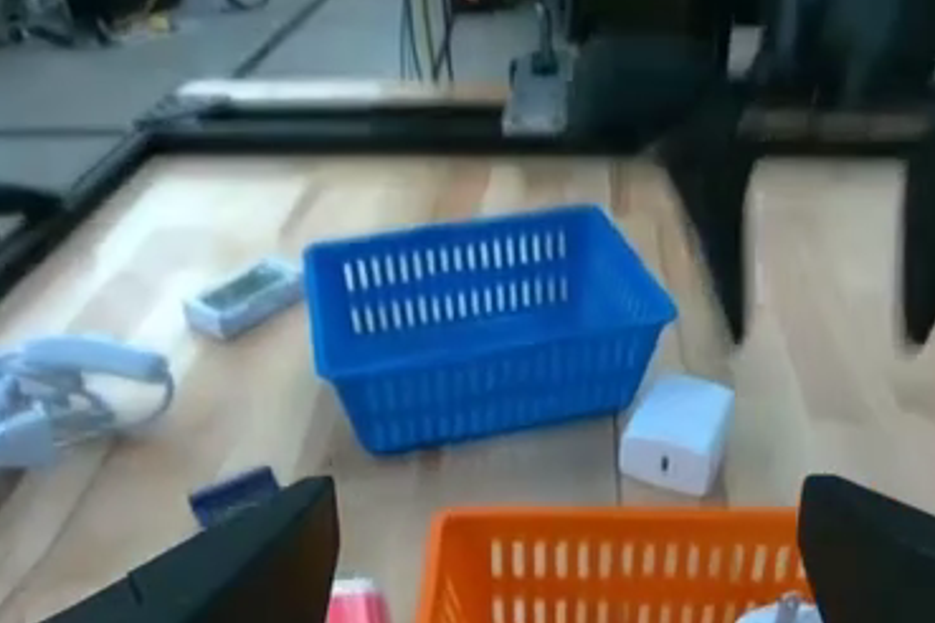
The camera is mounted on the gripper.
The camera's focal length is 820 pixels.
### Panning which way, right or left, would bring the white adapter at (675, 439) through the centre of the view before it exits?
Right

### Taking the gripper as zero, is the white adapter at (675, 439)'s sideways error toward the camera's right or left?
Right

